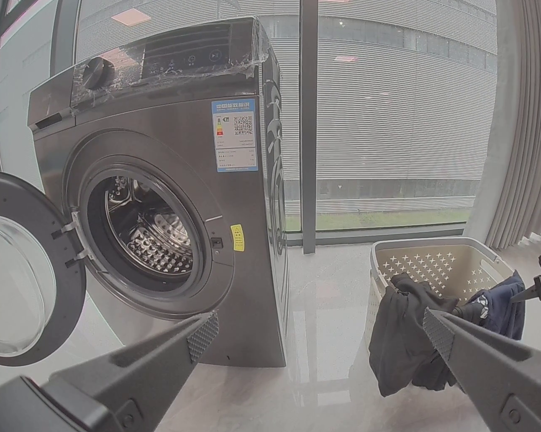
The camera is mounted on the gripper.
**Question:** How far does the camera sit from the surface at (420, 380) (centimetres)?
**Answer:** 41.0 cm, roughly.

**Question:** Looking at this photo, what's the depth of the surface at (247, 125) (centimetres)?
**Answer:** It's roughly 31.0 cm from the lens.

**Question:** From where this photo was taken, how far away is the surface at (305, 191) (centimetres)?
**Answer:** Approximately 100.6 cm.

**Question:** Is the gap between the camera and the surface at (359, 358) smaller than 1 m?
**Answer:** Yep

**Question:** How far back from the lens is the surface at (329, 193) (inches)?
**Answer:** Roughly 45.7 in.

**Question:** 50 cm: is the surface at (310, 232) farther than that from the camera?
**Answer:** Yep

